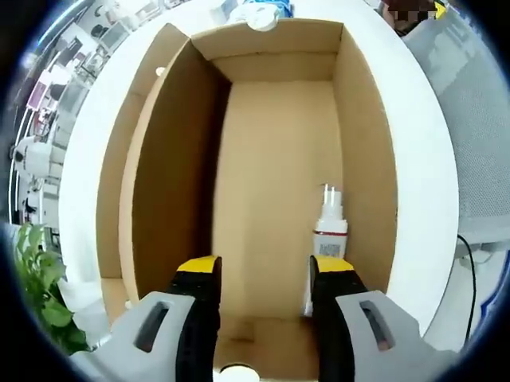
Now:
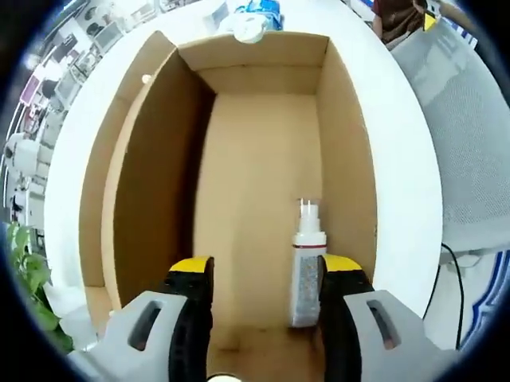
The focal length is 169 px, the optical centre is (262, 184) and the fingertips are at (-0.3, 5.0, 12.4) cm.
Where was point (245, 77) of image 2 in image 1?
[260, 65]
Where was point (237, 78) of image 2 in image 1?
[252, 66]
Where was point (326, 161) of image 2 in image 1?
[345, 148]
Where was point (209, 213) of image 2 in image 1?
[229, 205]
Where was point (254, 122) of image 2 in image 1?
[272, 109]
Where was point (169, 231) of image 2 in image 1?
[188, 225]
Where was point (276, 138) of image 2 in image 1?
[295, 126]
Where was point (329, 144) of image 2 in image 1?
[348, 130]
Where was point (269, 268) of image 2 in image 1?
[286, 258]
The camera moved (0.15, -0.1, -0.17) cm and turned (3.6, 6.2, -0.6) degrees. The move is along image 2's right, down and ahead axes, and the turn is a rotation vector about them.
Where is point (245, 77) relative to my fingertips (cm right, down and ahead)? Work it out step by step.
In image 1: (260, 65)
Lens distortion: too large to triangulate
Depth by eye ≈ 16.3 cm
Right of the camera ≈ -1.9 cm
Down from the camera ≈ -12.1 cm
From the fingertips = (right, down, depth) - fingertips = (-1.9, -12.1, 16.3) - (-0.3, 5.0, 12.4) = (-1.6, -17.1, 3.9) cm
Between the fingers? no
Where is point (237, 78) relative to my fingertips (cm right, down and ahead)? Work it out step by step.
In image 1: (252, 66)
Lens distortion: too large to triangulate
Depth by eye ≈ 16.5 cm
Right of the camera ≈ -2.9 cm
Down from the camera ≈ -12.2 cm
From the fingertips = (right, down, depth) - fingertips = (-2.9, -12.2, 16.5) - (-0.3, 5.0, 12.4) = (-2.6, -17.2, 4.1) cm
Between the fingers? no
